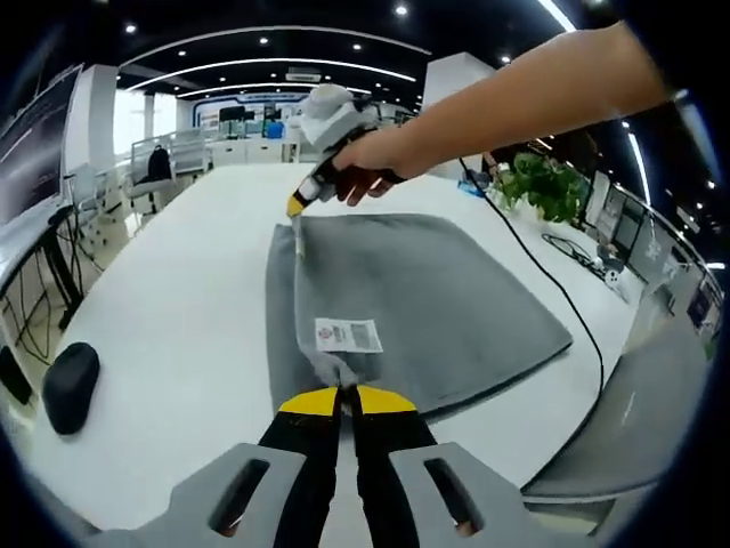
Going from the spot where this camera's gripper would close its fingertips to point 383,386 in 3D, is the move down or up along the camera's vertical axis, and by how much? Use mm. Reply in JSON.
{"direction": "down", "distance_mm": 30}

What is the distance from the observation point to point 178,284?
22.8cm

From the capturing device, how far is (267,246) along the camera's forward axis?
32.8 centimetres

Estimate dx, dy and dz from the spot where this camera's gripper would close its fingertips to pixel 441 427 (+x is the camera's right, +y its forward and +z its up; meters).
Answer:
(0.065, 0.022, -0.060)

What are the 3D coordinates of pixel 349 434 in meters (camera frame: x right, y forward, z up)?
(-0.005, 0.134, -0.102)

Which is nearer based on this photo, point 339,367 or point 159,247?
point 339,367

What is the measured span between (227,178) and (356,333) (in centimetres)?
74.4

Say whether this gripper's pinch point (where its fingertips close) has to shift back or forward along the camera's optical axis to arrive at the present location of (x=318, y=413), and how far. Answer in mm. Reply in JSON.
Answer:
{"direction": "back", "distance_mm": 41}

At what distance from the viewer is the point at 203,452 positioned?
102 millimetres

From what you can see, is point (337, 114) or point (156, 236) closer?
point (337, 114)

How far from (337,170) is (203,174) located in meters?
2.655

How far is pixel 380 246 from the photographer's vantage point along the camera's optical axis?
0.359m

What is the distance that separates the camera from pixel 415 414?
3.20 inches

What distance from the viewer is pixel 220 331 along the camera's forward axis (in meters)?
0.191

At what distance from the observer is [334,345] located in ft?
0.631

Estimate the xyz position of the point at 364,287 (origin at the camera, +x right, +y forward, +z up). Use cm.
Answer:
(0.7, 26.3, -1.0)

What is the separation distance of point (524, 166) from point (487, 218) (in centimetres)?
37.8

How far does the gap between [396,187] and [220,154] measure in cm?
236.6

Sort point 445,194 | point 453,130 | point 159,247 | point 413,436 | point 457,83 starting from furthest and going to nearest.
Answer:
point 457,83
point 445,194
point 159,247
point 453,130
point 413,436

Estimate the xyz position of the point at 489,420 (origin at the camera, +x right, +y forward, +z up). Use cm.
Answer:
(10.7, 15.0, -11.6)

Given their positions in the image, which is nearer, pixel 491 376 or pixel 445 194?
pixel 491 376

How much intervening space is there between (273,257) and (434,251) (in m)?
0.243

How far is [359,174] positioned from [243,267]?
7.46 inches

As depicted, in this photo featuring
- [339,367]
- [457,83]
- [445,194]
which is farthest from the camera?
[457,83]

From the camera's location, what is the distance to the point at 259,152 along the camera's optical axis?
2230 mm

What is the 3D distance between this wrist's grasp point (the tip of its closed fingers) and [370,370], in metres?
0.058

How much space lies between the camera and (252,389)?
15.3 cm
